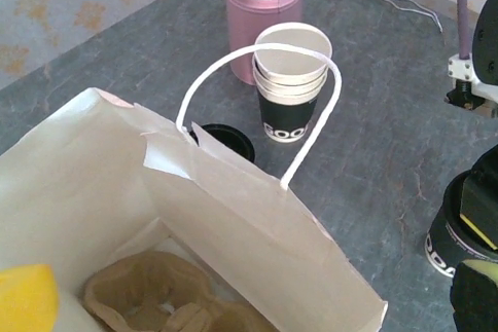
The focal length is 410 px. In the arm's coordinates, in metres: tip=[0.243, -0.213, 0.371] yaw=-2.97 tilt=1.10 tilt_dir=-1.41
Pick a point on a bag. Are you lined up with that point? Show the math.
Bag: pixel (108, 183)
Going straight down, the gripper lands: below the image
Gap right in the image ≈ -0.115 m
Gap up in the image ≈ 0.139 m
Image right, in the arm's axes = (cos(yaw), sin(yaw)) = (cos(-2.97), sin(-2.97)) = (-0.985, -0.171)
Image up, in the arm's axes = (-sin(yaw), cos(yaw)) = (0.171, -0.985)
Move = gap right * image right + gap up * image up = -0.115 * (-0.985, -0.171) + 0.139 * (0.171, -0.985) = (0.137, -0.117) m
New position = tip + move = (0.243, -0.213) + (0.137, -0.117) = (0.380, -0.330) m
Distance to move = sqrt(0.137^2 + (-0.117)^2) = 0.180 m
Lined up (within 0.02 m)? 0.180 >= 0.02, so no
